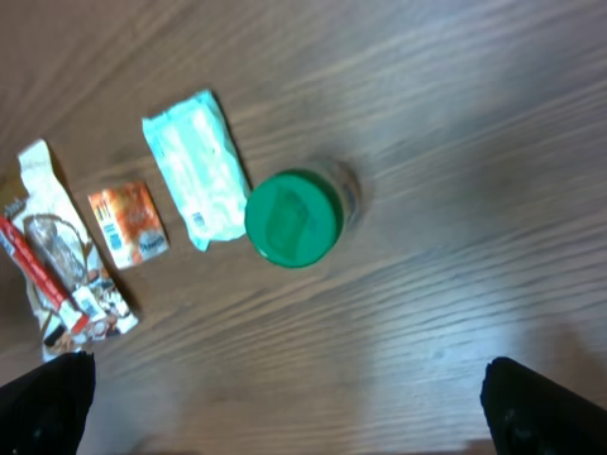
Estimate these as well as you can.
Given that the teal packet won't move, must the green cap at (295, 212) go left or right to reach it?
A) right
B) left
B
Robot gripper fingers open to 27 mm: is the green cap at (295, 212) too wide to fit between them?
A) Yes
B) No
A
in the photo, does the teal packet have to go down or up to get to the green cap at (295, 212)?
A) down
B) up
A
